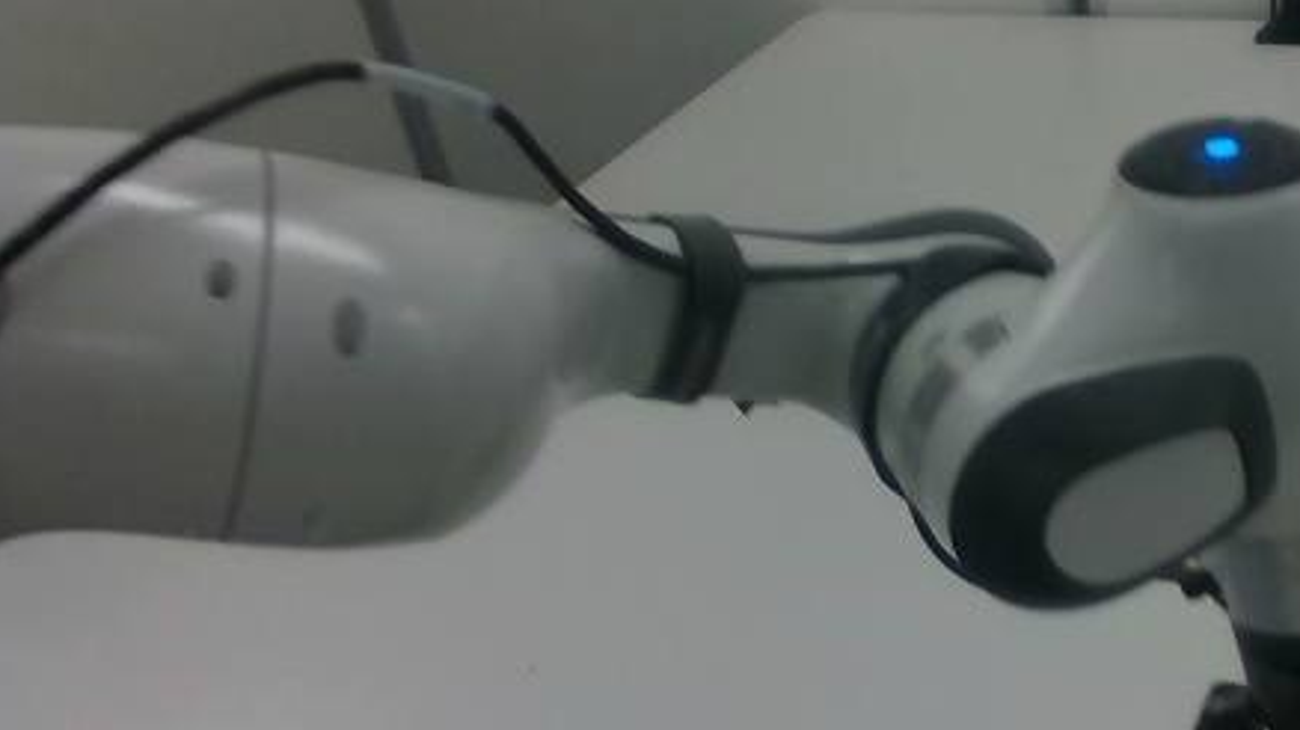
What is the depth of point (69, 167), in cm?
45.5
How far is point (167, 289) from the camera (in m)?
0.449
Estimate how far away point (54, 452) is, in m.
0.450
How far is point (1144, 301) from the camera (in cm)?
57.0
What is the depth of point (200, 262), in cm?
45.3
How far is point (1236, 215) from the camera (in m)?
0.562
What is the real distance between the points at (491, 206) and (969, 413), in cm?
16.0
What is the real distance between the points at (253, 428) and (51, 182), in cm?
7.8
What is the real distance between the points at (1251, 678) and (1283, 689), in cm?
1.9
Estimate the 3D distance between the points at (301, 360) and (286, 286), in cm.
1.9
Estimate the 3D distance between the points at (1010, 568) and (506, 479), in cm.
16.2
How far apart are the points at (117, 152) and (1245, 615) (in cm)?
40.4
